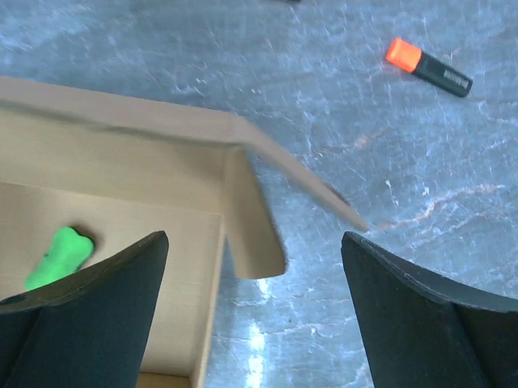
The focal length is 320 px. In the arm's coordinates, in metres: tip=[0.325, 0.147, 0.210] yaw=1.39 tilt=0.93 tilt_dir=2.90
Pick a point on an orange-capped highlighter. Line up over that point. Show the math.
Orange-capped highlighter: at (405, 56)
Spot straight below the gripper: (239, 224)
Gap right in the image ≈ 0.185 m
Gap up in the image ≈ 0.186 m
Image right, in the arm's axes = (cos(yaw), sin(yaw)) = (cos(1.39), sin(1.39)) = (0.180, 0.984)
Image up, in the arm's axes = (-sin(yaw), cos(yaw)) = (-0.984, 0.180)
Move = gap right × image right + gap up × image up = 0.185 × (0.180, 0.984) + 0.186 × (-0.984, 0.180) = (-0.150, 0.216) m
Target = tip + move = (0.325, 0.147) + (-0.150, 0.216) = (0.175, 0.363) m
Length of the move = √((-0.150)² + 0.216²) = 0.263 m
Lined up before moving (within 0.02 m)? 0.263 ≥ 0.02, so no
